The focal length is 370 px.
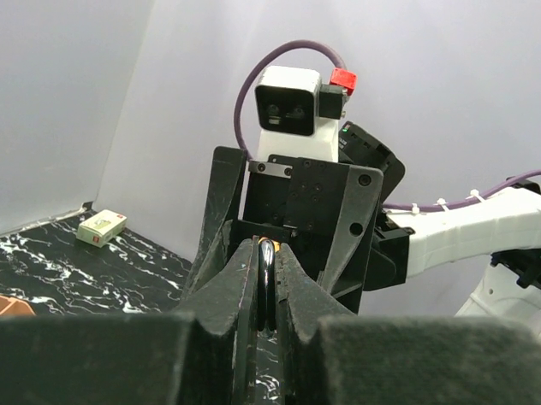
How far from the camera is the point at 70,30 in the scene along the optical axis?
2.163 feet

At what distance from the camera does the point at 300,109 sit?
0.823 feet

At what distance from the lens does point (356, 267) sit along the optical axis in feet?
0.759

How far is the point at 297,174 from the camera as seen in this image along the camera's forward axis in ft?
0.839

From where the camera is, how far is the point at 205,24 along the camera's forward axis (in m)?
0.795

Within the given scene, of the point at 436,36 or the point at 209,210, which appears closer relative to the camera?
the point at 209,210

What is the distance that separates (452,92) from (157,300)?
0.675 meters

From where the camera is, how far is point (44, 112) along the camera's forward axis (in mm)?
686

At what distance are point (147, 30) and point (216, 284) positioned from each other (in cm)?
88.1

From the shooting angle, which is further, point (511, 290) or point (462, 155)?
point (462, 155)

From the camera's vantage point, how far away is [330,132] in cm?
26.3

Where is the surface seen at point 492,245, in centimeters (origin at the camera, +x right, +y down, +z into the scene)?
(24.1, 4.7, 39.7)

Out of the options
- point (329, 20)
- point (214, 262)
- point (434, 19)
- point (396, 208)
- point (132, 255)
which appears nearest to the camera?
point (214, 262)

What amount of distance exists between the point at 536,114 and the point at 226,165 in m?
0.670

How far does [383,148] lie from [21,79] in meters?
0.617

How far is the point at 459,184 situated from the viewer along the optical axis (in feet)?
2.355

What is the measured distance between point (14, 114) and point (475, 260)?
90.1cm

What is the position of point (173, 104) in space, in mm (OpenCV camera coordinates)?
(-221, -223, 845)

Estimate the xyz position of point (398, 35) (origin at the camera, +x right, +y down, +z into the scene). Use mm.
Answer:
(243, -318, 702)

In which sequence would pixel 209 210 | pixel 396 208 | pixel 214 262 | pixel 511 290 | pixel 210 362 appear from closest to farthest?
1. pixel 210 362
2. pixel 214 262
3. pixel 209 210
4. pixel 396 208
5. pixel 511 290

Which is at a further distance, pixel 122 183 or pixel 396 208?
pixel 122 183

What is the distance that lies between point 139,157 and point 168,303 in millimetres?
378

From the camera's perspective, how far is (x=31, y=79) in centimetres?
63.3
